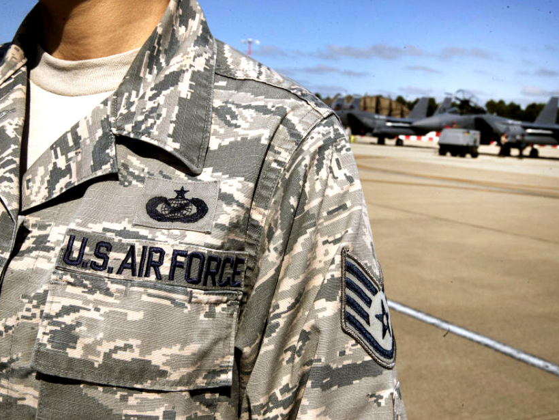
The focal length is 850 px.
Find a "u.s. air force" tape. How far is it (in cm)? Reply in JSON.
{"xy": [151, 261], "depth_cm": 56.9}
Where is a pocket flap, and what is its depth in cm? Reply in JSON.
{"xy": [137, 333], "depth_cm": 56.8}
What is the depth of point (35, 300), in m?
0.57
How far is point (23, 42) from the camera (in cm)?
59.4
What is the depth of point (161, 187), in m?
0.57
